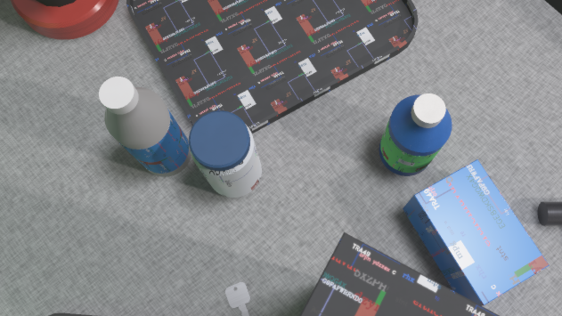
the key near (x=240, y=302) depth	0.576 m.
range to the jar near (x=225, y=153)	0.502 m.
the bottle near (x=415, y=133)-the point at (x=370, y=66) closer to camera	The bottle near (x=415, y=133).
